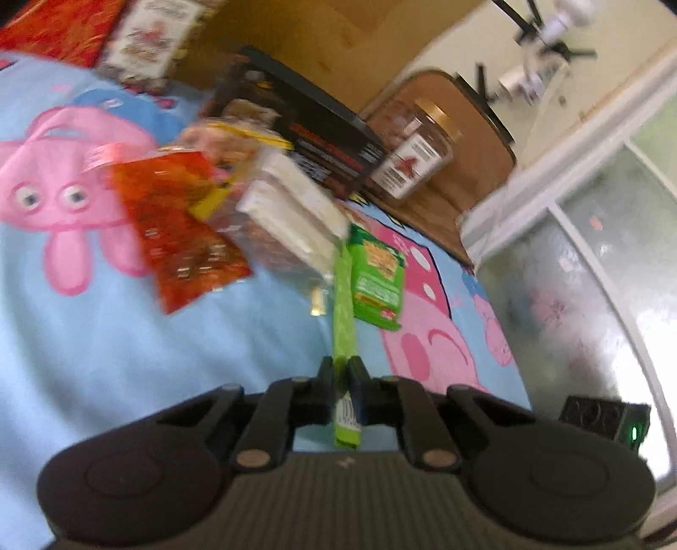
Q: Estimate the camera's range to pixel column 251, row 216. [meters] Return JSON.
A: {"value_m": 0.163}
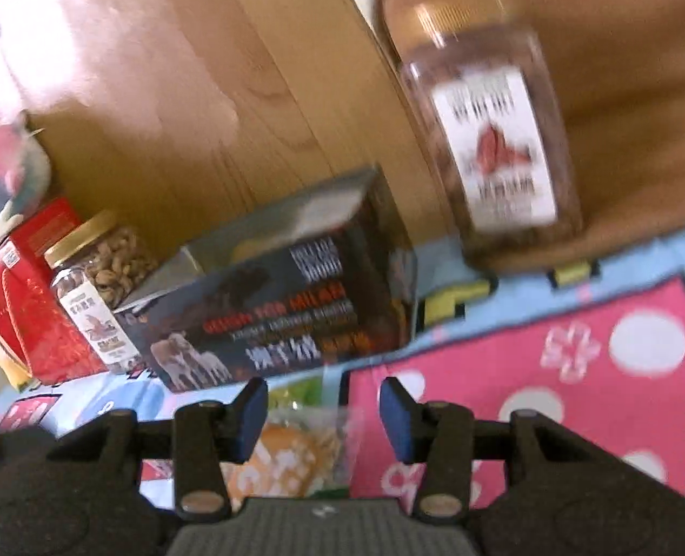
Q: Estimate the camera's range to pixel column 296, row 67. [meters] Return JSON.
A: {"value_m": 0.315}
